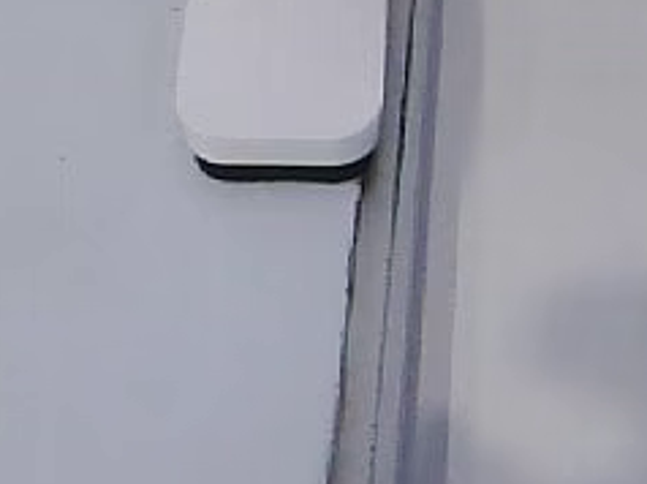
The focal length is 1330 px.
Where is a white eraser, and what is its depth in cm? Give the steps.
Position in the image: (281, 72)
Edge pixels: (186, 15), (384, 26)
Apparent size = √((384 − 186)² + (26 − 15)²) = 198 px
Actual size ≈ 6.1 cm
Distance from the camera = focal length × actual size / apparent size = 1330 × 6.1 / 198 = 41.0 cm
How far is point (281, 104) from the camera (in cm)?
38.9
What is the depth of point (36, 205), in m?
0.41
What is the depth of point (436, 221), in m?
0.41
